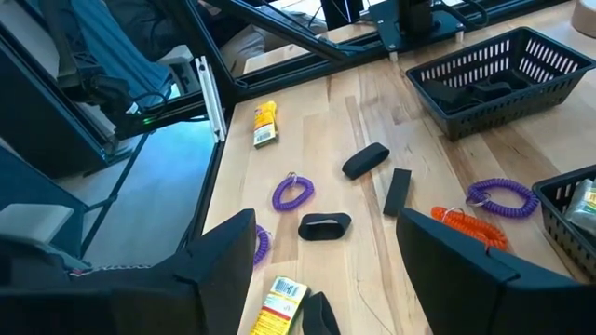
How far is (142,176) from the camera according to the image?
2.03 meters

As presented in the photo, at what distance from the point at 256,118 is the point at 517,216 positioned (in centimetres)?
38.1

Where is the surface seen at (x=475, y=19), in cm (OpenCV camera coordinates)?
(27.8, -24.0, 48.6)

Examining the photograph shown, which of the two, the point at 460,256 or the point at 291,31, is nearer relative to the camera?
the point at 460,256

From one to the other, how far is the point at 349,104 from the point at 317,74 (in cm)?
11.7

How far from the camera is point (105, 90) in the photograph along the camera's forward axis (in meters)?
0.58

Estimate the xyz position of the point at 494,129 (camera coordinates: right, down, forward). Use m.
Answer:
(0.221, -0.043, 0.349)

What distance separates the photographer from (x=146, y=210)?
5.762ft

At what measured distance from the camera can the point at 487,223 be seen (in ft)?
0.90

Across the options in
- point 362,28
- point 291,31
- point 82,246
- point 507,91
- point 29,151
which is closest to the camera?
point 507,91

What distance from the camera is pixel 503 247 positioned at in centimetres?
25.4

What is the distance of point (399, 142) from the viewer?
38.5 cm

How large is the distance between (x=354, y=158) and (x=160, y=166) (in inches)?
76.91

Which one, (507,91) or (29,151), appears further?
(29,151)

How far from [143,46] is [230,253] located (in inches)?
54.25

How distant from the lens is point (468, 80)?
40.1 cm

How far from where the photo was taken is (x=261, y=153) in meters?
0.46

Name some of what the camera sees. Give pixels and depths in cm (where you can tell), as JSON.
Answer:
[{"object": "yellow block", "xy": [267, 123], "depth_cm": 48.6}, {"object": "orange coil", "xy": [470, 226]}]
